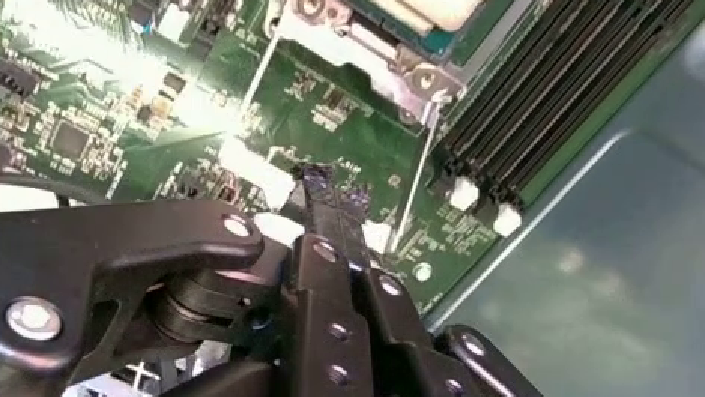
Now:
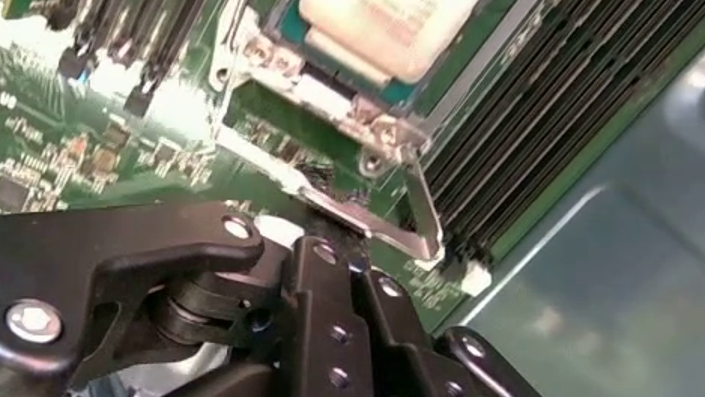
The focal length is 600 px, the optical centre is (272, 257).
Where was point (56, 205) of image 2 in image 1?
[111, 153]
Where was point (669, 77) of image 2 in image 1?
[690, 26]
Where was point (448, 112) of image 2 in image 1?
[483, 60]
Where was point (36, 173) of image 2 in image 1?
[96, 120]
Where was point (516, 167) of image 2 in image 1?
[545, 114]
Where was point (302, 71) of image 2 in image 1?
[351, 20]
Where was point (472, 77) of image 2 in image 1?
[507, 27]
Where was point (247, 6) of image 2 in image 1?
out of view
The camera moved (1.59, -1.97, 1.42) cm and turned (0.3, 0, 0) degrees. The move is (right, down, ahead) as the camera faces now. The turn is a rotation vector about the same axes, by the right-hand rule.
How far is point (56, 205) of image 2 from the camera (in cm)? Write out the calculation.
Same point in image 1: (111, 153)
Lens distortion: small
With the camera's turn undone = (111, 153) rotated by (-0.3, 0, 0) degrees = (111, 156)
Shift in x = 111 − 56 = 55 px
Pixels from centre = 111 − 272 = -161 px
Depth = (focal length × move right − pixels from centre × move ahead) / shift = (600 × 1.59 − (-161) × 1.42) / 55 = (954 − (-228.62)) / 55 = 1182.62 / 55 = 21.5 cm
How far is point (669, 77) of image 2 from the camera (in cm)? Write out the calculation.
Same point in image 1: (690, 26)
Lens distortion: small
With the camera's turn undone = (690, 26) rotated by (-0.3, 0, 0) degrees = (689, 30)
Shift in y = 30 − 77 = -47 px
Pixels from centre = 30 − 257 = -227 px
Depth = (focal length × move down − pixels from centre × move ahead) / shift = (600 × (-1.97) − (-227) × 1.42) / (-47) = (-1182 − (-322.34)) / (-47) = -859.66 / (-47) = 18.3 cm
